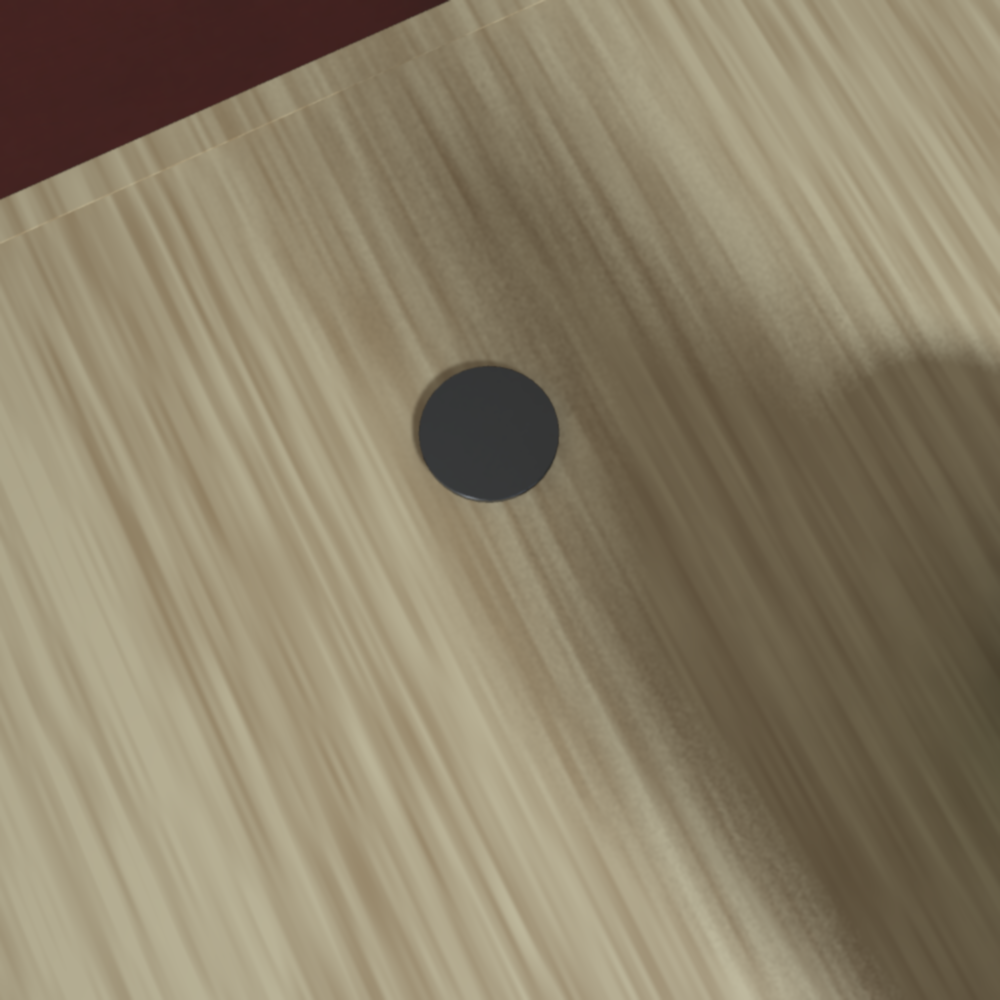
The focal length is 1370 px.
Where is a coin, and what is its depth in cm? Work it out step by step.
Position in the image: (489, 434)
Endpoints: (419, 434), (558, 434)
Size in the image = 558 - 419 = 139 px
Real size ≈ 2.5 cm
Distance from the camera = focal length · real size / size in the image = 1370 · 2.5 / 139 = 24.6 cm
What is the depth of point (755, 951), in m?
0.23
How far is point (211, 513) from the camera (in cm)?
24.4
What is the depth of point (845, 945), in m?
0.23
